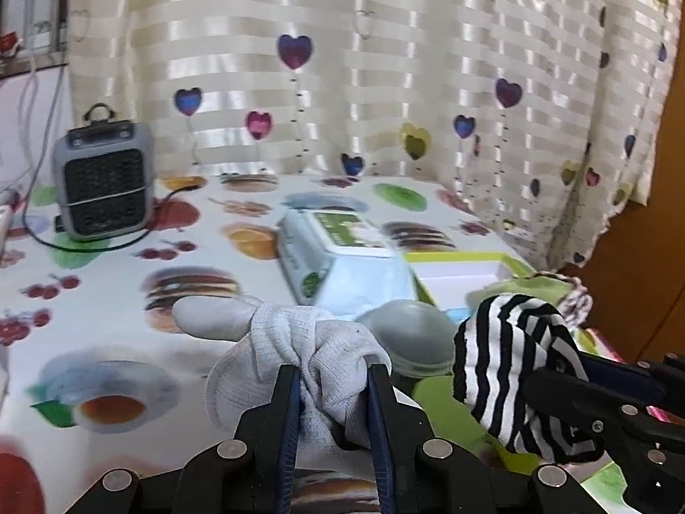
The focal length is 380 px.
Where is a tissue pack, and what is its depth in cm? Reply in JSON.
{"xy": [338, 261], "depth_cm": 30.4}
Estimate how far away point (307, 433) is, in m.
0.113
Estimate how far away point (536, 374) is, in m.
0.134
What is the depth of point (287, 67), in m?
0.570
